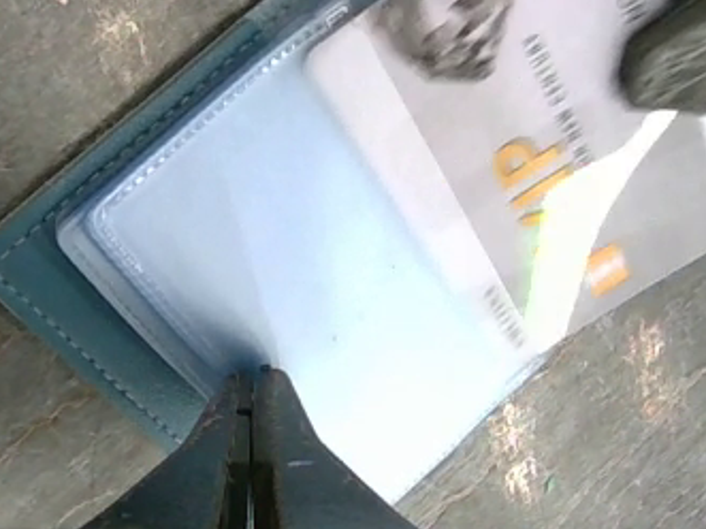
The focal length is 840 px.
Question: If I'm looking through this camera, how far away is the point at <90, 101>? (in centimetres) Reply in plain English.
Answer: From the viewpoint of this photo, the point at <90, 101> is 12.4 centimeters away.

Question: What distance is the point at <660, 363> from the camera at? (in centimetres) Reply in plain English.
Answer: The camera depth at the point at <660, 363> is 22.2 centimeters.

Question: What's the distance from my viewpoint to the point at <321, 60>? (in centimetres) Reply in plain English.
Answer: The point at <321, 60> sits 13.1 centimeters from the camera.

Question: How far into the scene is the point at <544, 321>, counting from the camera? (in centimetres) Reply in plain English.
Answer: Measured from the camera, the point at <544, 321> is 17.3 centimeters away.

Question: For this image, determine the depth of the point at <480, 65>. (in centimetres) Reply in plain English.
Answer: The range from the camera to the point at <480, 65> is 13.8 centimeters.

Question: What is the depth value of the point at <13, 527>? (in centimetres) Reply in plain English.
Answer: The depth of the point at <13, 527> is 14.3 centimeters.

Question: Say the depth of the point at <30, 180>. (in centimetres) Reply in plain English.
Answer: The point at <30, 180> appears at a camera distance of 12.3 centimeters.

